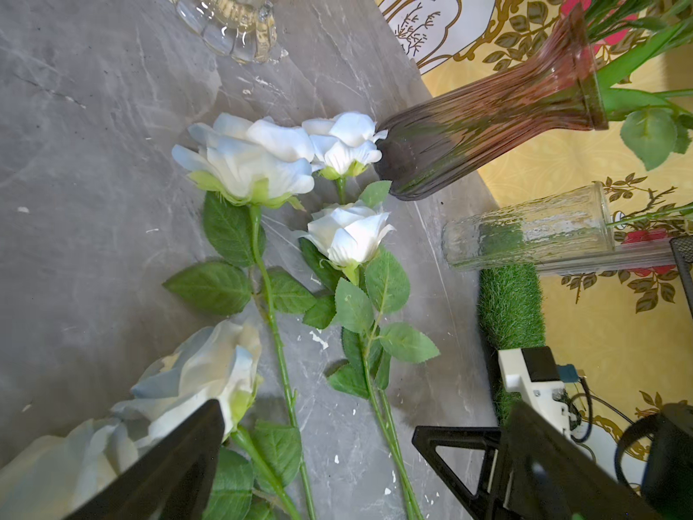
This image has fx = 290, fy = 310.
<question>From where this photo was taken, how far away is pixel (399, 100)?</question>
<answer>42.3 cm.</answer>
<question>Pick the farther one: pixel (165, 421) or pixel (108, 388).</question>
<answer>Pixel (108, 388).</answer>
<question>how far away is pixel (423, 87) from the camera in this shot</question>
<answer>48.6 cm.</answer>
